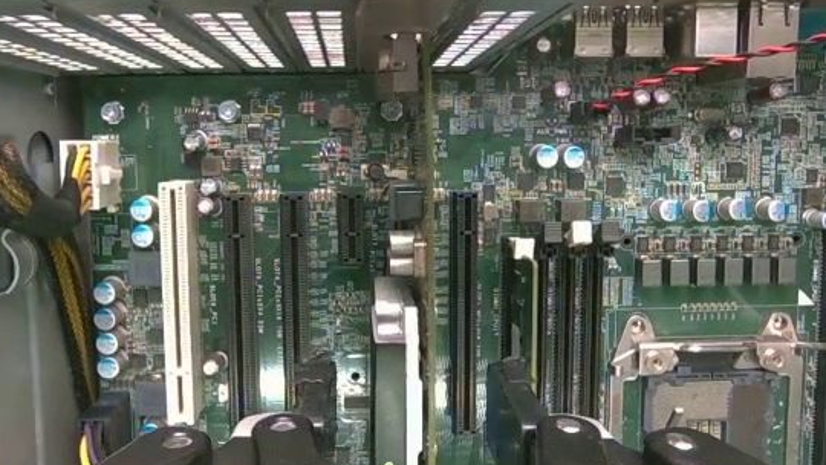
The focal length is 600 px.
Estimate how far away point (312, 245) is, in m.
0.22
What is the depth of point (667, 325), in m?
0.23
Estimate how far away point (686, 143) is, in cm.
22.3
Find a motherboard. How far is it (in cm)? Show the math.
Location: (624, 234)
Edge pixels: (96, 319), (823, 253)
Span in pixels = √((823 − 96)² + (319 − 253)²) = 730 px
Real span ≈ 27.2 cm
Depth = focal length × real span / span in pixels = 600 × 27.2 / 730 = 22.4 cm
